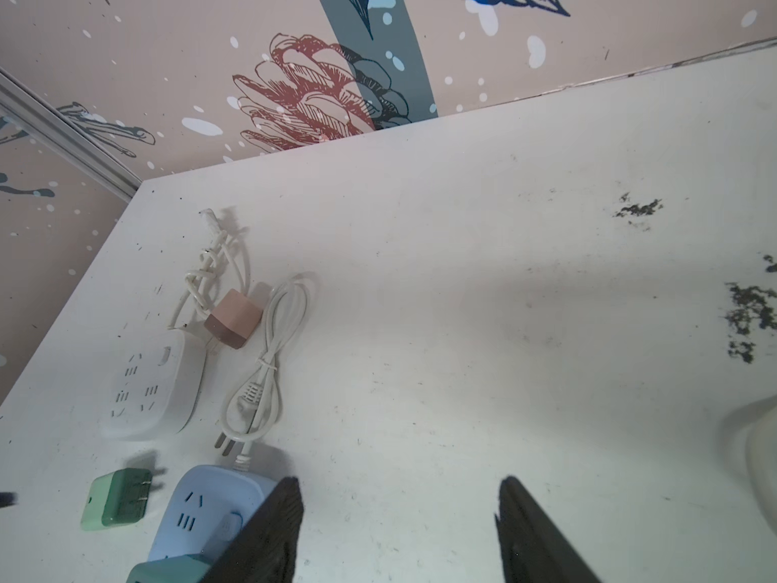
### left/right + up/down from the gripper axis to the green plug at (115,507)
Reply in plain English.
Aligning the claw with the green plug at (115,507) in the gripper's own frame takes 239 millimetres left and 191 millimetres down.

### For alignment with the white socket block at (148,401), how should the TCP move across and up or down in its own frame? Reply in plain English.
In the end effector's frame, pointing the fingers straight at the white socket block at (148,401) calls for a shift of 234 millimetres left and 139 millimetres down.

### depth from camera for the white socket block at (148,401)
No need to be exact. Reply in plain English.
The camera is separated from the white socket block at (148,401) by 322 millimetres.

